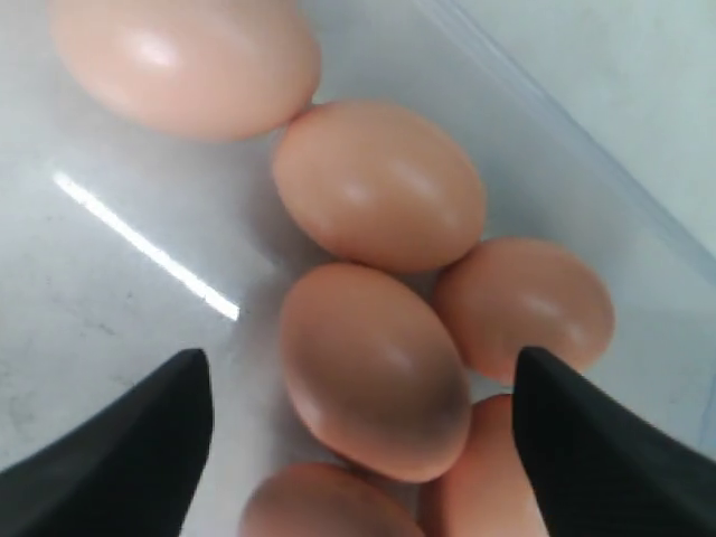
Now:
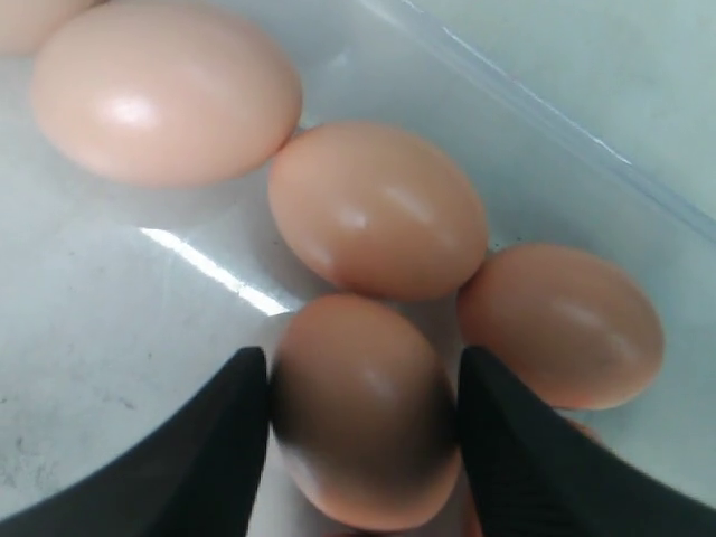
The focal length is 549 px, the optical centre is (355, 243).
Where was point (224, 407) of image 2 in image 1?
on the gripper
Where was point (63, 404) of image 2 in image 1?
[38, 330]
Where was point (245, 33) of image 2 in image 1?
out of view
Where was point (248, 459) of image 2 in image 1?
on the gripper
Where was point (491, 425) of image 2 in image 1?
on the gripper
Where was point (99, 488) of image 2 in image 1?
on the gripper
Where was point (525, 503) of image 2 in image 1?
on the gripper
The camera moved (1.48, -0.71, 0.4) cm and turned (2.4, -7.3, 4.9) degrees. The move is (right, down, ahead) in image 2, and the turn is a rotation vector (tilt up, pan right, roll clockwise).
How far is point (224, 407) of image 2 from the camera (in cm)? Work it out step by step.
In image 1: it moves with the camera, so can't triangulate
Depth ≈ 9.0 cm
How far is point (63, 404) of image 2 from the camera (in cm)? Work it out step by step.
In image 1: (38, 330)
Lens distortion: small
Corrected for the turn = (38, 330) rotated by (-2.4, 7.3, -4.9) degrees = (132, 370)
Parallax in x = 132 − 63 = 69 px
Pixels from centre = 132 − 355 = -223 px
Depth = (focal length × move right − pixels from centre × move ahead) / parallax = (549 × 1.48 − (-223) × 0.4) / 69 = (812.52 − (-89.2)) / 69 = 901.72 / 69 = 13.1 cm
